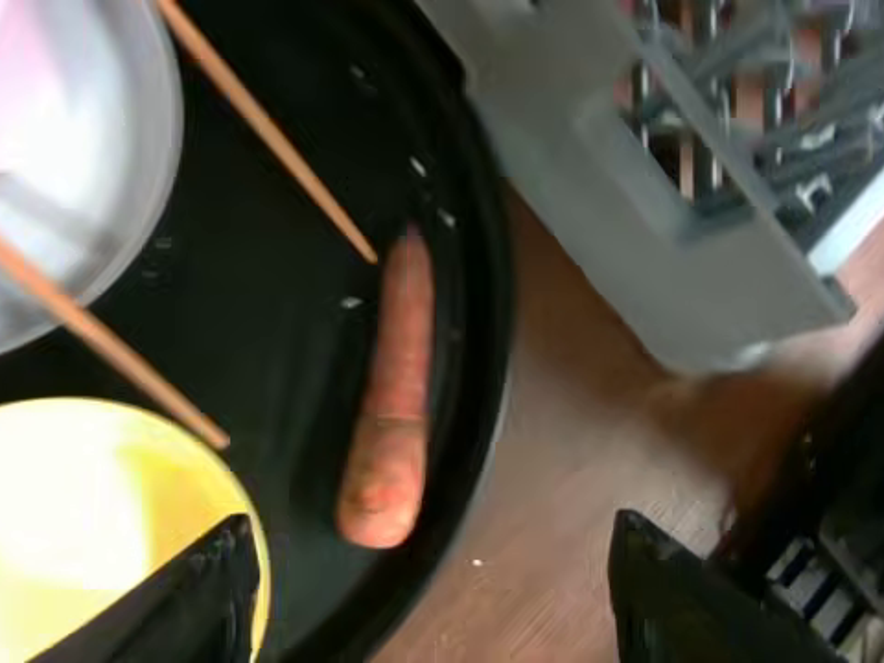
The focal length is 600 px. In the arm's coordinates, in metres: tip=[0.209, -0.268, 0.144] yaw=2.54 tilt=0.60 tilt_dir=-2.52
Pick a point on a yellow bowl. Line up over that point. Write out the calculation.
Yellow bowl: at (34, 536)
Spot straight below the gripper: (354, 457)
Offset right in the picture ≈ -0.112 m
Offset up in the picture ≈ -0.028 m
Picture right, in the arm's axes = (cos(yaw), sin(yaw)) = (cos(2.54), sin(2.54)) = (-0.824, 0.566)
Picture up, in the arm's axes = (-sin(yaw), cos(yaw)) = (-0.566, -0.824)
Move = offset right · picture right + offset up · picture up = -0.112 · (-0.824, 0.566) + (-0.028) · (-0.566, -0.824) = (0.108, -0.040) m
New position = tip + move = (0.209, -0.268) + (0.108, -0.040) = (0.317, -0.308) m
Length of the move = √(0.108² + (-0.040)²) = 0.115 m
Lined up to begin with (within 0.02 m)? 0.115 ≥ 0.02, so no
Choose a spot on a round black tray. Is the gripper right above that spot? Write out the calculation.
Round black tray: at (465, 221)
Spot straight below the gripper: (354, 457)
Offset right in the picture ≈ 0.046 m
Offset up in the picture ≈ 0.097 m
Picture right, in the arm's axes = (cos(yaw), sin(yaw)) = (cos(2.54), sin(2.54)) = (-0.824, 0.566)
Picture up, in the arm's axes = (-sin(yaw), cos(yaw)) = (-0.566, -0.824)
Move = offset right · picture right + offset up · picture up = 0.046 · (-0.824, 0.566) + 0.097 · (-0.566, -0.824) = (-0.093, -0.054) m
New position = tip + move = (0.209, -0.268) + (-0.093, -0.054) = (0.116, -0.322) m
Length of the move = √((-0.093)² + (-0.054)²) = 0.108 m
Lined up (within 0.02 m)? 0.108 ≥ 0.02, so no
